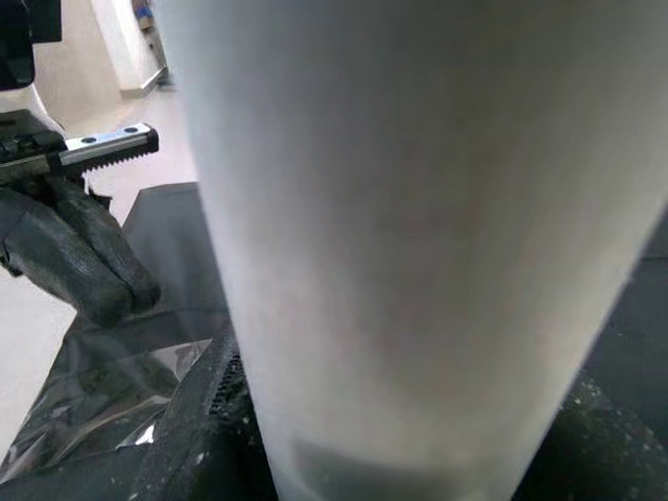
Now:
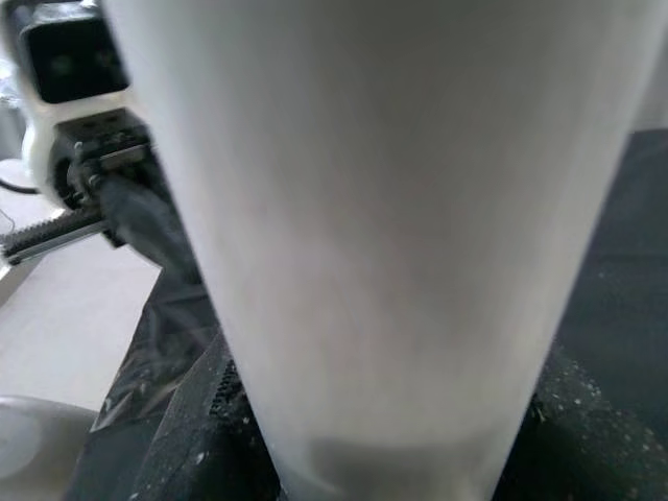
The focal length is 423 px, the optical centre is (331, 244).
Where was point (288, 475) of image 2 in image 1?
moved
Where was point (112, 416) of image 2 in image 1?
[18, 467]
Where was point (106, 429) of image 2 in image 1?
[8, 484]
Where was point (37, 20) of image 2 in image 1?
out of view
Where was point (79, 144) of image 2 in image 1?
out of view
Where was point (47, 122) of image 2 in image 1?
out of view
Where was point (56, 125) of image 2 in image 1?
out of view
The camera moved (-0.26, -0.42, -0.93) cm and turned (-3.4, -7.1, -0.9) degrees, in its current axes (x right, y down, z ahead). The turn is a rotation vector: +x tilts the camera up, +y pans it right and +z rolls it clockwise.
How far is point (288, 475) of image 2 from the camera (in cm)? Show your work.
Match in image 1: it moved, so can't triangulate
Depth by eye ≈ 6.3 cm
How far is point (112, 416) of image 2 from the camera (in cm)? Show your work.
Match in image 1: (18, 467)
Lens distortion: small
Corrected for the turn = (18, 467) rotated by (3.4, 7.1, 0.9) degrees = (97, 416)
Parallax in x = 97 − 112 = -15 px
Pixels from centre = 97 − 331 = -234 px
Depth = (focal length × move right − pixels from centre × move ahead) / parallax = (423 × (-0.26) − (-234) × (-0.93)) / (-15) = (-109.98 − 217.62) / (-15) = -327.6 / (-15) = 21.8 cm
